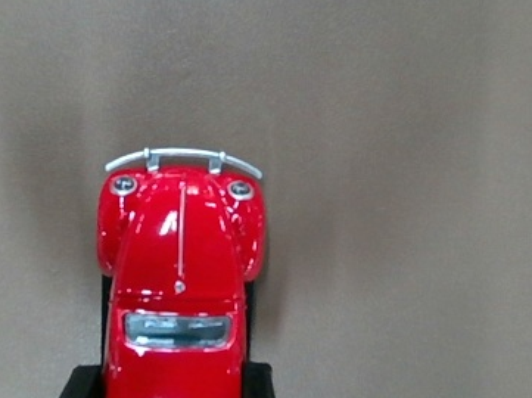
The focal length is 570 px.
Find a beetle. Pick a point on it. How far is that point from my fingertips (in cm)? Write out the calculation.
Where the fingertips would meet: pixel (172, 396), depth ~ 16.4 cm
Beetle: pixel (182, 224), depth ~ 14.5 cm
Forward = object depth - fingertip depth = 14.5 - 16.4 = -1.9 cm
Right of the fingertips ~ 0.4 cm
Down from the fingertips ~ -5.1 cm
Distance = sqrt(forward**2 + right**2 + down**2) = sqrt((-1.9)**2 + 0.4**2 + (-5.1)**2) = 5.5 cm
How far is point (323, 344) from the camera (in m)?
0.177
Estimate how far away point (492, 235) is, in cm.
17.2
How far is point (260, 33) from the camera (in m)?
0.163
